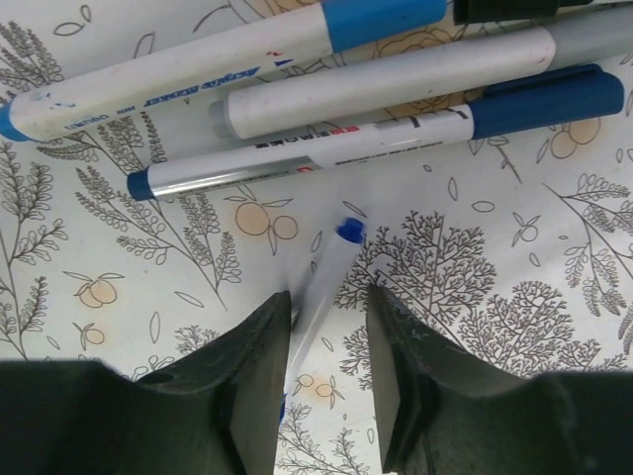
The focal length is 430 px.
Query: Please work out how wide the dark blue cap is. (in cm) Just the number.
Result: 1.2
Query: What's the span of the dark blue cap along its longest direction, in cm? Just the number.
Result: 4.0
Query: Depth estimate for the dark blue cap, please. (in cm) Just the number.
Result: 11.5
